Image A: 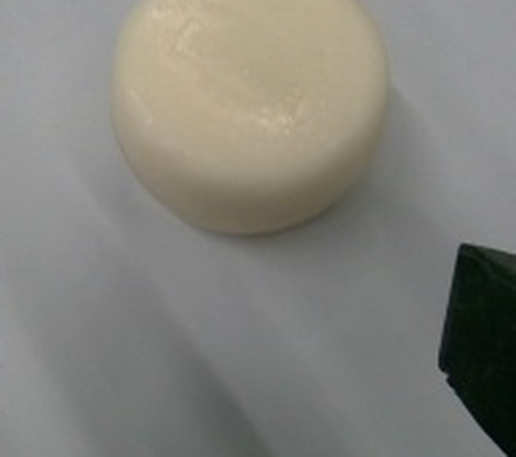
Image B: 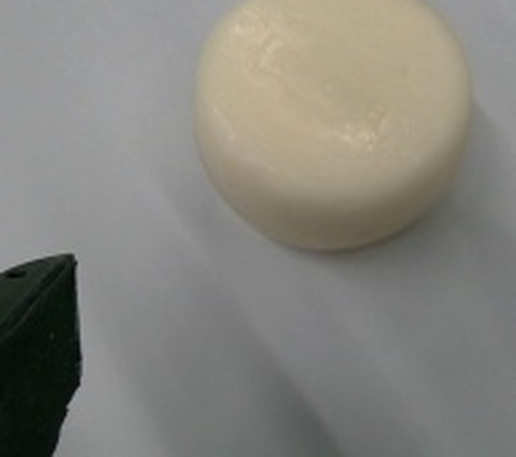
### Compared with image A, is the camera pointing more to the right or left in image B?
Left.

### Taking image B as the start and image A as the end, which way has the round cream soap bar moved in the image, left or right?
Left.

